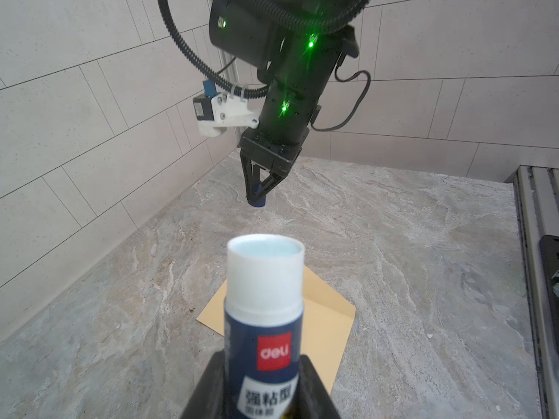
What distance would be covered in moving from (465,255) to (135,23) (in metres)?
0.76

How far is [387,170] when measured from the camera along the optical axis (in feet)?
2.12

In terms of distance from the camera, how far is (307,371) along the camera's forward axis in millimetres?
73

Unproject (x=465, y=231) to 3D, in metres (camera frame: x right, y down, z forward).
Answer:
(0.326, 0.038, 0.476)

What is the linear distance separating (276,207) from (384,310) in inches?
11.80

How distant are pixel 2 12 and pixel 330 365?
68.6 centimetres

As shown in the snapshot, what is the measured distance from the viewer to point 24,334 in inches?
15.69

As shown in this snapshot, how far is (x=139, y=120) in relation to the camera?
22.48 inches

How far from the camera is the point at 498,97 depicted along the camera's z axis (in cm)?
54.9

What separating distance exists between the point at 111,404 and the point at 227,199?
1.437 feet

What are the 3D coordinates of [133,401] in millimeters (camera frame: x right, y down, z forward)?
(-199, 243, 309)

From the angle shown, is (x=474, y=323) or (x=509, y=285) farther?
(x=509, y=285)

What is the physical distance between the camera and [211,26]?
9.39 inches

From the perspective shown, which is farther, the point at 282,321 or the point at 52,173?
the point at 52,173

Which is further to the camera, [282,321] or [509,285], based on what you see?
[509,285]

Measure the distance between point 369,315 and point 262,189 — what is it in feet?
0.77

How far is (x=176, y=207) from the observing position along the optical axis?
0.64 metres

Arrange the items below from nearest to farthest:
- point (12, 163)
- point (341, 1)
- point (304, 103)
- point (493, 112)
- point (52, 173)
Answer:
point (341, 1) < point (304, 103) < point (12, 163) < point (52, 173) < point (493, 112)

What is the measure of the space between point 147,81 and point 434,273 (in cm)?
68.8

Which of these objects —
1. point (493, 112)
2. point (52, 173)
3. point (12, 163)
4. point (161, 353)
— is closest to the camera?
point (161, 353)

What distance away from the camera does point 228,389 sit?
6.6 centimetres

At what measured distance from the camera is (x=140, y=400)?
0.31 meters

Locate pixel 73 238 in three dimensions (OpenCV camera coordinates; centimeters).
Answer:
(-44.2, 5.8, 49.1)
